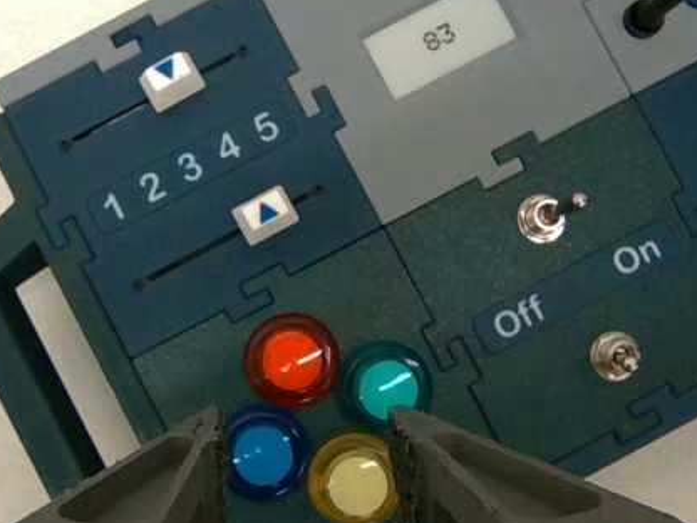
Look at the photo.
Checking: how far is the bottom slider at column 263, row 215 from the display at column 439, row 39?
90 mm.
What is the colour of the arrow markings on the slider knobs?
The markings are blue.
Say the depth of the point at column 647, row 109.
272 mm.
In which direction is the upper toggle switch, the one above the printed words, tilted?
The upper toggle switch is tilted towards the right, on the side of the word "On".
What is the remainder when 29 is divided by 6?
The remainder is 5.
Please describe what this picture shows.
The picture shows a panel of interlocking puzzle-like tiles fitted with sliders, toggle switches, round coloured buttons and a small display, with dark gripper fingers visible at the bottom edge.
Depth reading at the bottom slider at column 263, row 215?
247 mm.
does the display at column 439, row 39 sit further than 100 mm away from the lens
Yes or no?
Yes.
